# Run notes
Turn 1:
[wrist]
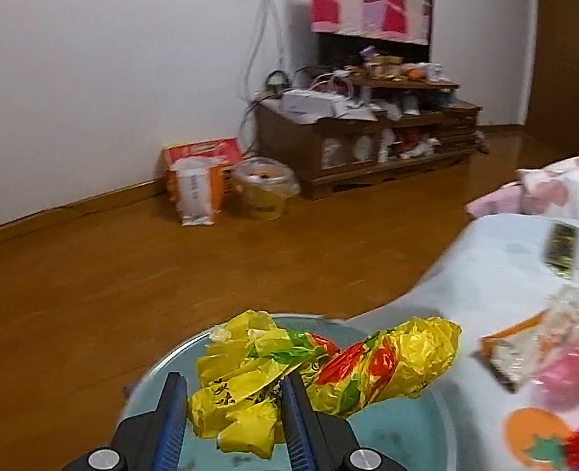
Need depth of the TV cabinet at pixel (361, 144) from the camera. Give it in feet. 6.5 ft
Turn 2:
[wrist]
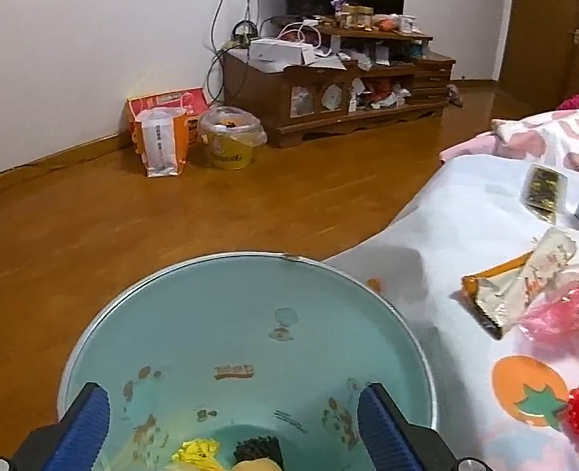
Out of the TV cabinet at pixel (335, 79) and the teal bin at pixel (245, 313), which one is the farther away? The TV cabinet
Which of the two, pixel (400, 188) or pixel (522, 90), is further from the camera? Pixel (522, 90)
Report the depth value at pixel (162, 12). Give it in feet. 5.3 ft
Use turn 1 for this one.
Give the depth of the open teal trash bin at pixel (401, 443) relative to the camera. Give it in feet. 1.0 ft
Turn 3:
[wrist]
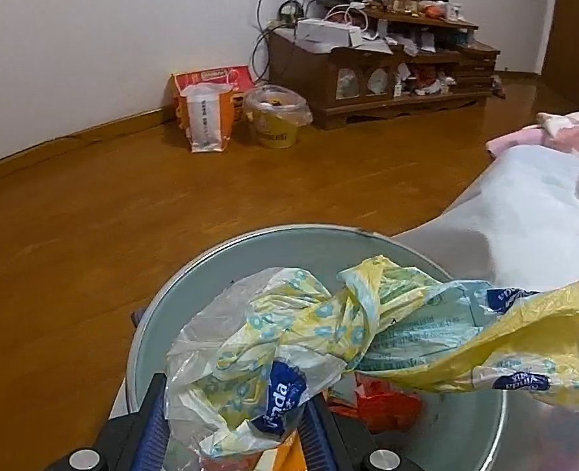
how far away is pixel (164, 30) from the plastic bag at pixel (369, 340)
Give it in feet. 6.2 ft
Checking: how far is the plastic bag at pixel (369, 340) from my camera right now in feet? 0.3 ft
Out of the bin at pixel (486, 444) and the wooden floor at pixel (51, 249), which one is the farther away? The wooden floor
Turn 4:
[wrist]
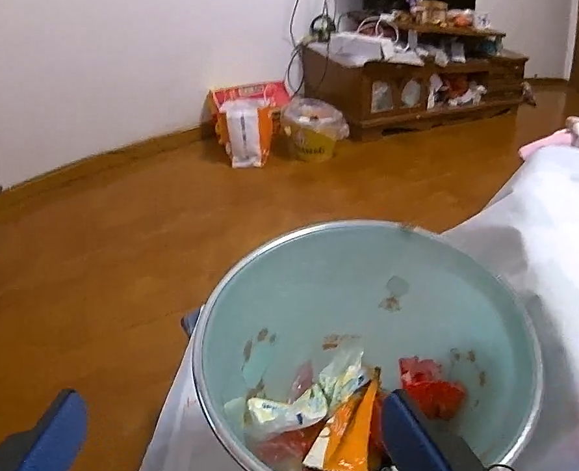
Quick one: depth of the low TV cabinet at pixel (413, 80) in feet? 6.0 ft
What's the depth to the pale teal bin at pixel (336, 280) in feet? 1.1 ft
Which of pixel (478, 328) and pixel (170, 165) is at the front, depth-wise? Pixel (478, 328)
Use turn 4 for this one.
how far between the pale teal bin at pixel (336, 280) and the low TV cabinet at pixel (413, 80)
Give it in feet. 5.9 ft
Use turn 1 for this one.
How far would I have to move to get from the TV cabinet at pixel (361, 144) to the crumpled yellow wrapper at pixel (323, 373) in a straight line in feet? 6.4 ft
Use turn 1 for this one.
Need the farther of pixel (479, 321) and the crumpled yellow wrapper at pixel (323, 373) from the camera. Pixel (479, 321)
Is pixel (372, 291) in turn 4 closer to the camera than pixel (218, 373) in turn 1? No
